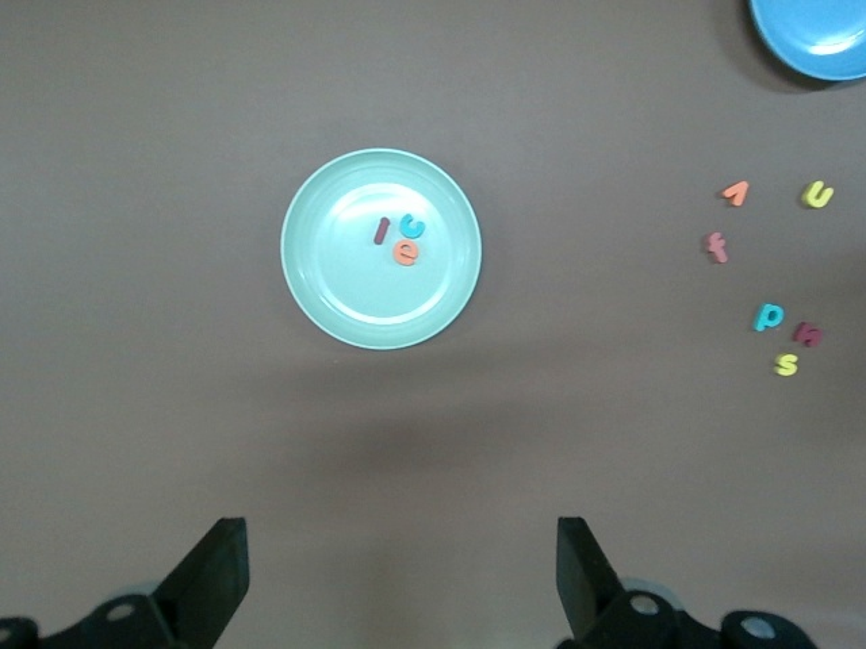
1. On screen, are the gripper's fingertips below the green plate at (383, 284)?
yes
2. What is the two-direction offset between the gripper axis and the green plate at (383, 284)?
4.6 centimetres to the left and 7.6 centimetres up
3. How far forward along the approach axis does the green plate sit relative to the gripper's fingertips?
38.5 centimetres
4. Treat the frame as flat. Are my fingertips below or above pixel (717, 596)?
above
